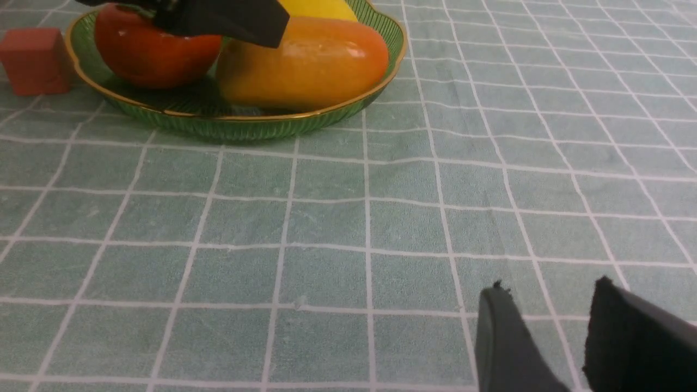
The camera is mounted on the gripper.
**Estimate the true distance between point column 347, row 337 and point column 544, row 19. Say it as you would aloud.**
Forty-four centimetres.

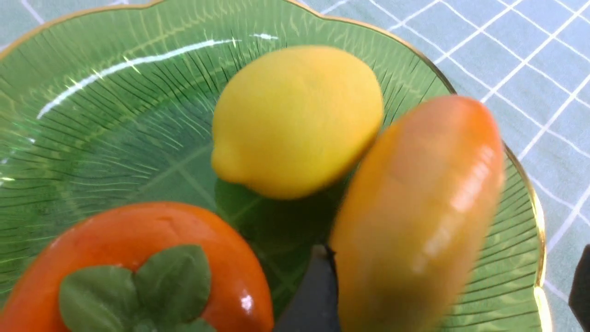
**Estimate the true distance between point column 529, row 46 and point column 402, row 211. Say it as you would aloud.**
Twenty-six centimetres.

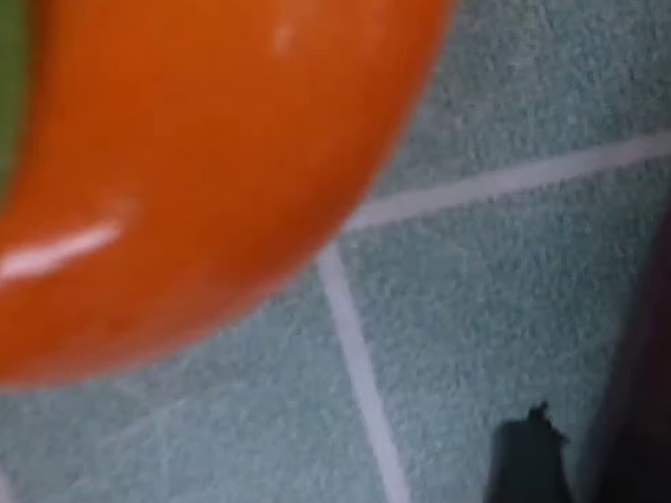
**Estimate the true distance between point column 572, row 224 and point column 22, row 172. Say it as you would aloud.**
Seven centimetres.

